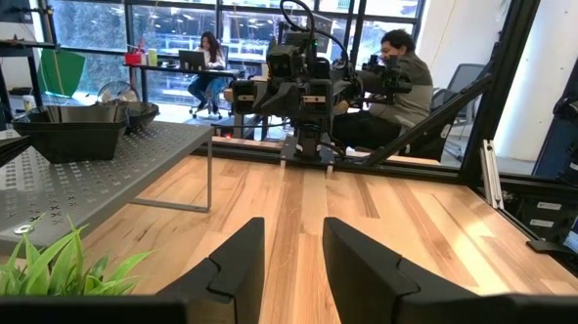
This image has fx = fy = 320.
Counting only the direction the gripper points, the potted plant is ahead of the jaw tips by 2.8 centimetres.
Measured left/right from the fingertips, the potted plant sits 10.9 centimetres to the left.
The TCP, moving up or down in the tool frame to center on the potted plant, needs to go 4.2 centimetres down.
